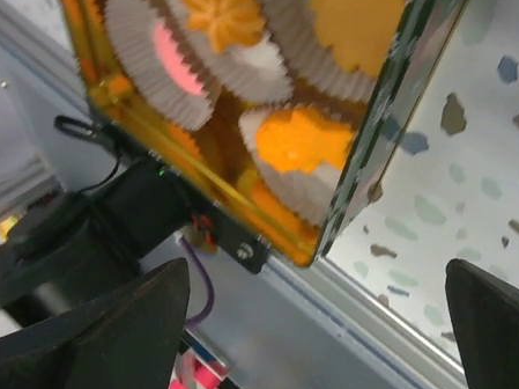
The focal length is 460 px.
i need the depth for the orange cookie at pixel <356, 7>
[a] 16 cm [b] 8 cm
a
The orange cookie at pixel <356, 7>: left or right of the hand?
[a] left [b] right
b
